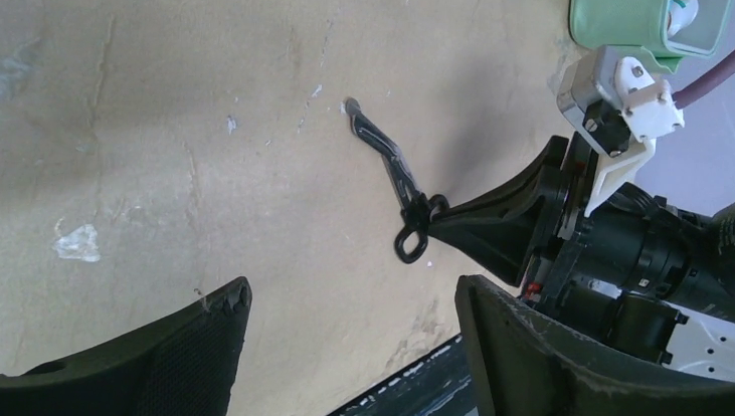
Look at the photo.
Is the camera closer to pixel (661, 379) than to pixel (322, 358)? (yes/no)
Yes

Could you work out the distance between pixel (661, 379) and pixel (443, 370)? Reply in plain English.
In the real scene, pixel (661, 379) and pixel (443, 370) are separated by 39.5 centimeters, point to point.

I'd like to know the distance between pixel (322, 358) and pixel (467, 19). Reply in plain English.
A straight line from pixel (322, 358) to pixel (467, 19) would be 26.7 centimeters long.

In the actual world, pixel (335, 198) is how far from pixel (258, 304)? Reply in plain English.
Measured in 3D, the distance from pixel (335, 198) to pixel (258, 304) is 8.0 centimeters.

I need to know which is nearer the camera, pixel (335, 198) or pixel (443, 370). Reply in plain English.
The nearer to the camera, of pixel (335, 198) and pixel (443, 370), is pixel (335, 198).

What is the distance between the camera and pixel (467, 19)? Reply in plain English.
Pixel (467, 19) appears at a camera distance of 31.4 centimeters.

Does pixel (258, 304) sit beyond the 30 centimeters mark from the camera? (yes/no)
No

